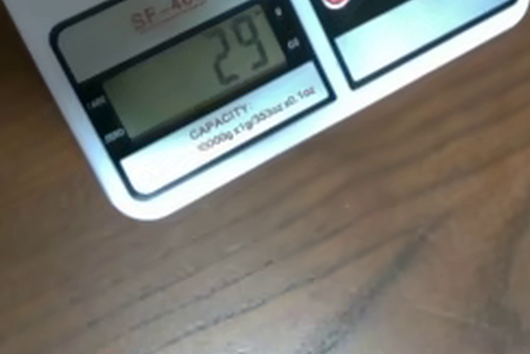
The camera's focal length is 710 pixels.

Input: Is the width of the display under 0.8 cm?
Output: nope
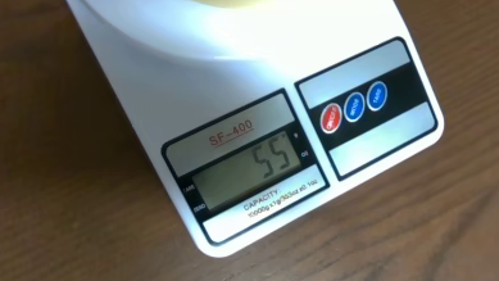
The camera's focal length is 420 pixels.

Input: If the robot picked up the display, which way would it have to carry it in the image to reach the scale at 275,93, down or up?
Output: up
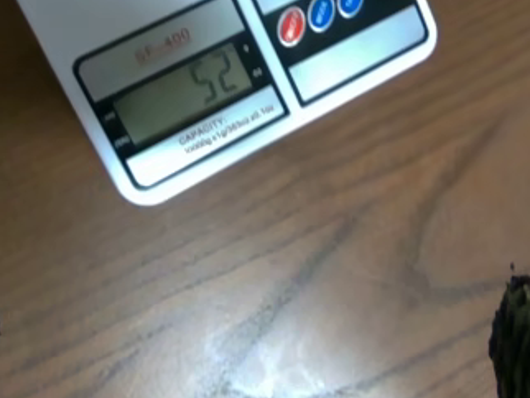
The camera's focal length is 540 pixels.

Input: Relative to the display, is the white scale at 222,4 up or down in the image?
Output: up
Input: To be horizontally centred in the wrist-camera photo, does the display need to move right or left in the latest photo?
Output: right
